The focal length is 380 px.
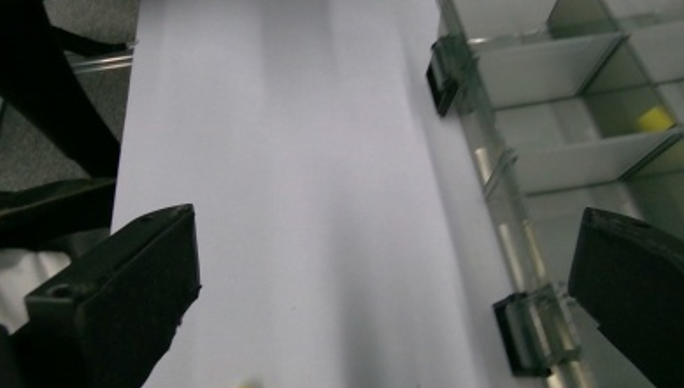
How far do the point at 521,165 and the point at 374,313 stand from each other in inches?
3.26

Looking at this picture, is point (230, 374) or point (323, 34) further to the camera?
point (323, 34)

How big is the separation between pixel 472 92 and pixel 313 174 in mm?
82

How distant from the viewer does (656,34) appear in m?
0.157

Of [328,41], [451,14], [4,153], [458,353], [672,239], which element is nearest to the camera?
[672,239]

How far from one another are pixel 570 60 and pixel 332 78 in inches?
4.56

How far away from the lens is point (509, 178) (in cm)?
13.6

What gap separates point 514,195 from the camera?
13.3 cm

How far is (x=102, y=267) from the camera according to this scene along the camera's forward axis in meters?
0.061

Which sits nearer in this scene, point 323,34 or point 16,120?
point 323,34

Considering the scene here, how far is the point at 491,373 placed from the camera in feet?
0.481

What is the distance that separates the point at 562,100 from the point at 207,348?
0.669 ft

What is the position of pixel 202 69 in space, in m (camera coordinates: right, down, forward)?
(-0.081, -0.073, 0.222)

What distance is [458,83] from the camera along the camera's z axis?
0.166 meters

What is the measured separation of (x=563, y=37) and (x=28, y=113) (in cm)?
44.4

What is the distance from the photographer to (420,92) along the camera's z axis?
7.95 inches

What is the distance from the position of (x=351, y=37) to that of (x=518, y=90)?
3.87 inches

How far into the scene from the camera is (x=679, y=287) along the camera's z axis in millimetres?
62

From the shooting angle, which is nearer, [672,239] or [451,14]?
[672,239]

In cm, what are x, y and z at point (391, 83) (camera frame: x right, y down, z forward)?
(2.7, -6.0, 20.6)

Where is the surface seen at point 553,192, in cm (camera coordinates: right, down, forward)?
(9.6, -0.1, 17.2)

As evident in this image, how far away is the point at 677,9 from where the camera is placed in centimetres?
20.0

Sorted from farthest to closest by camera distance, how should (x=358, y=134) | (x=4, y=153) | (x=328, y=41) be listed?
(x=4, y=153) → (x=328, y=41) → (x=358, y=134)
